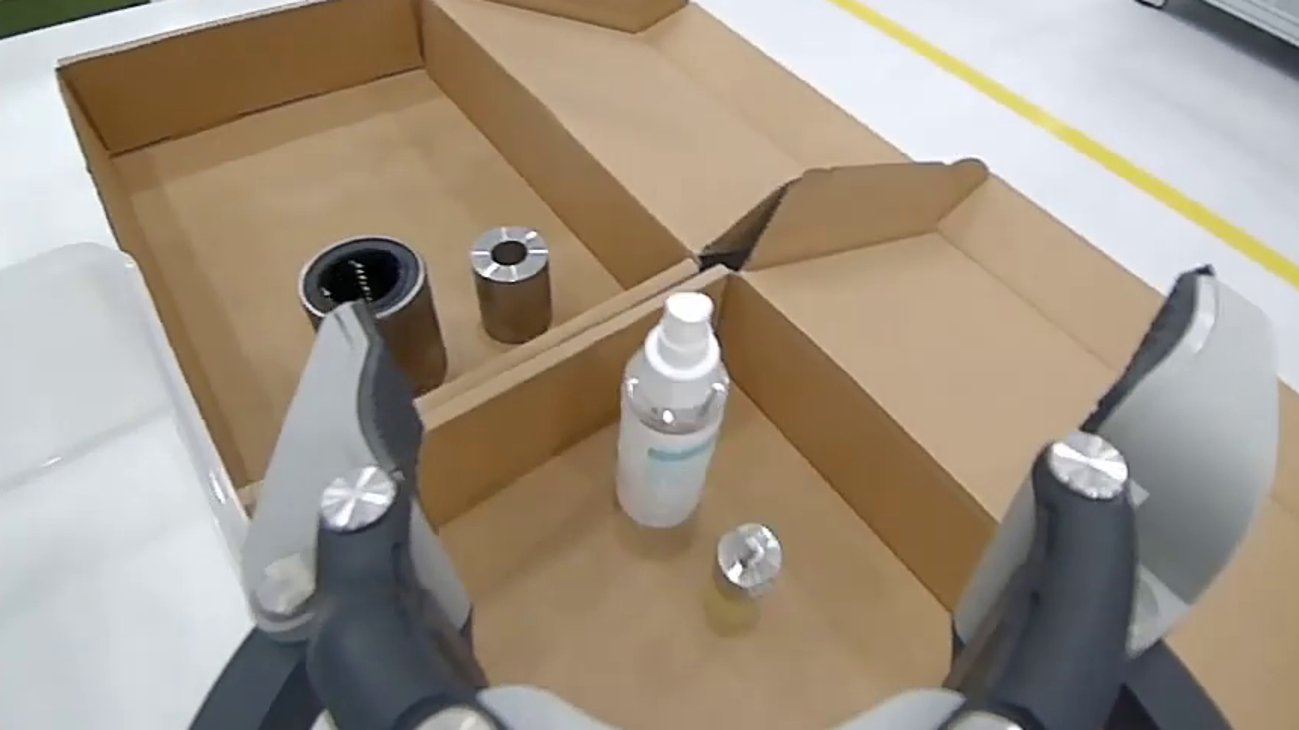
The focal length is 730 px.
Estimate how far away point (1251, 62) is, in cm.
249.7
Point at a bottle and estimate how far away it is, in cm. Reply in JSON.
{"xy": [674, 379], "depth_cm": 25.7}
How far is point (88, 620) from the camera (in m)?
0.275
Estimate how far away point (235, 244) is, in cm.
40.5
